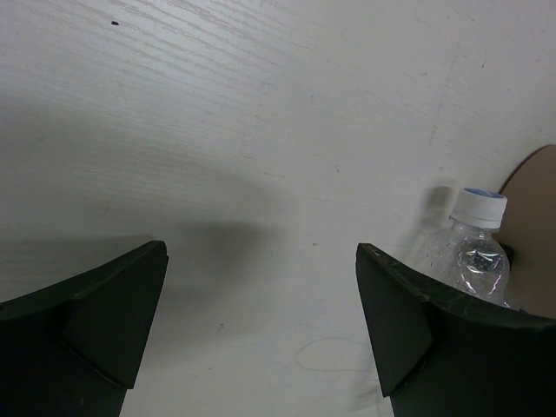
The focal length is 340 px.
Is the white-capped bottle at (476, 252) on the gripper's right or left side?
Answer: Right.
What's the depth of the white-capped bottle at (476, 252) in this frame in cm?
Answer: 23.5 centimetres.
